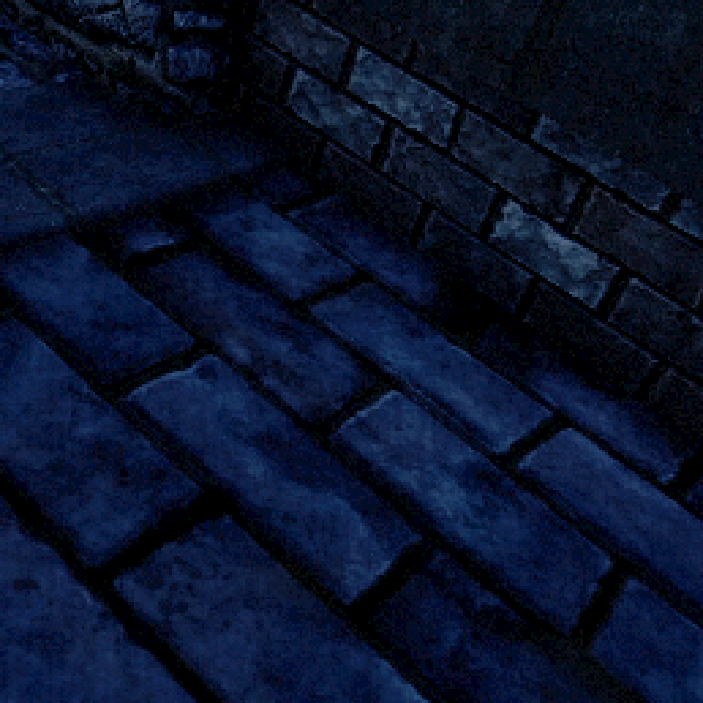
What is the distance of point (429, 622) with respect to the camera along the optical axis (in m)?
1.56

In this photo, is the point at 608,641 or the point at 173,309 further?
the point at 173,309

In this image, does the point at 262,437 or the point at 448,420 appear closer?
the point at 262,437

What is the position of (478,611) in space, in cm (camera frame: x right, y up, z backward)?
(23, -48, -162)

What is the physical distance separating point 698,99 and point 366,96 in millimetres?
907

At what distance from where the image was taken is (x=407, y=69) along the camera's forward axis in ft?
7.62

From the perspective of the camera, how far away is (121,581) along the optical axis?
143cm

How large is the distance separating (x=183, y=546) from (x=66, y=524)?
202mm

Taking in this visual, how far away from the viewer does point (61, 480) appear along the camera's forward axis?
153 centimetres

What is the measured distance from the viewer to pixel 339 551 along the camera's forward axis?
62.6 inches

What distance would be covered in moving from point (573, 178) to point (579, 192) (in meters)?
0.04

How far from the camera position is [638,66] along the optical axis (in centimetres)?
195

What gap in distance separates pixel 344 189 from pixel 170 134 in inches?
20.9

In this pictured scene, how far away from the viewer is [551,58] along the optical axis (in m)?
2.06

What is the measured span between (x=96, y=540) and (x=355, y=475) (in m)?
0.53

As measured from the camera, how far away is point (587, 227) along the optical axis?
7.11 feet

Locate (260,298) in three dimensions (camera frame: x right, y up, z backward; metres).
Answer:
(-0.23, 0.13, -2.14)

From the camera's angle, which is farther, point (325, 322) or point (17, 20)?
point (17, 20)

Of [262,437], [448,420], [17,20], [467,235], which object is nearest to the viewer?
[262,437]

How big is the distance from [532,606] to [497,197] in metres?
1.09

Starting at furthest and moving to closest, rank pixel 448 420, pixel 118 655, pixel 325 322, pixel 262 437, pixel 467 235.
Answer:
pixel 467 235 > pixel 325 322 > pixel 448 420 > pixel 262 437 > pixel 118 655

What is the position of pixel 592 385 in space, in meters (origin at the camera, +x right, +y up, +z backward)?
(0.62, -0.09, -2.25)

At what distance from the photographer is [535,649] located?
159 centimetres
